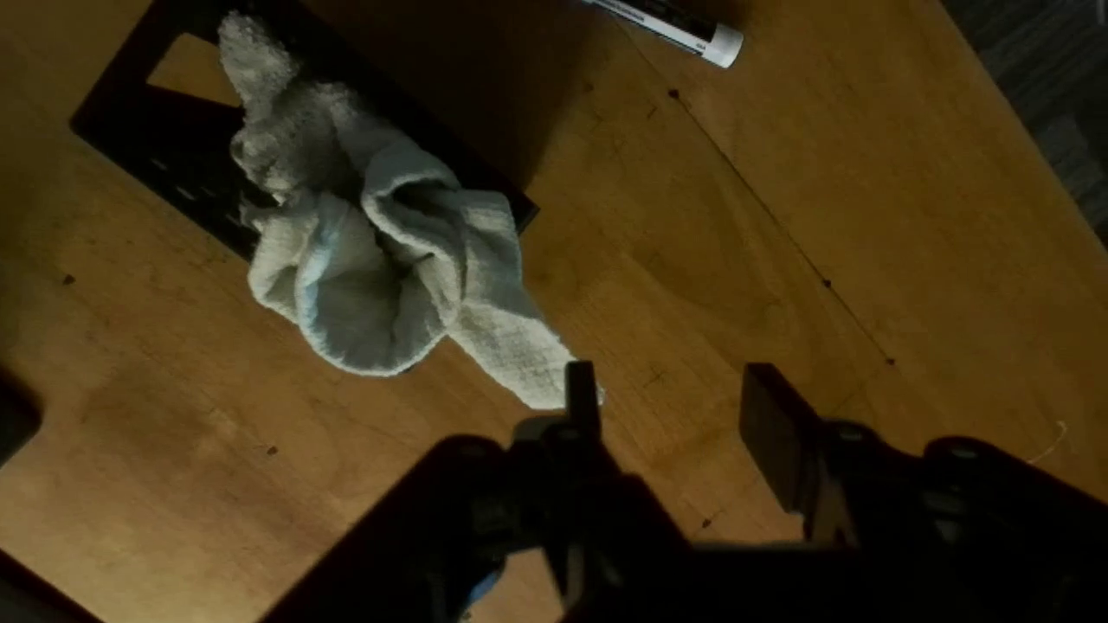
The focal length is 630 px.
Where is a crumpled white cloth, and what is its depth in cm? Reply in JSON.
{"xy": [372, 285], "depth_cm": 23.0}
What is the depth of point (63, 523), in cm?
36.7
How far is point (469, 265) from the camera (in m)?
0.20
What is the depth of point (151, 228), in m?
0.34
